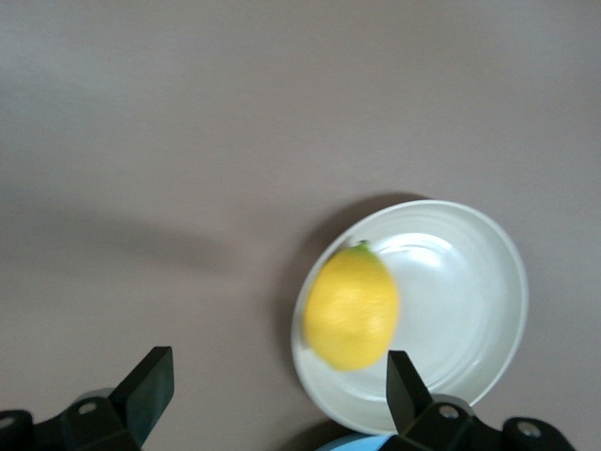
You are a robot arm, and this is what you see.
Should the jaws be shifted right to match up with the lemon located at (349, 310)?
Yes.
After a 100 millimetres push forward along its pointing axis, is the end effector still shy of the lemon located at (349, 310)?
No.
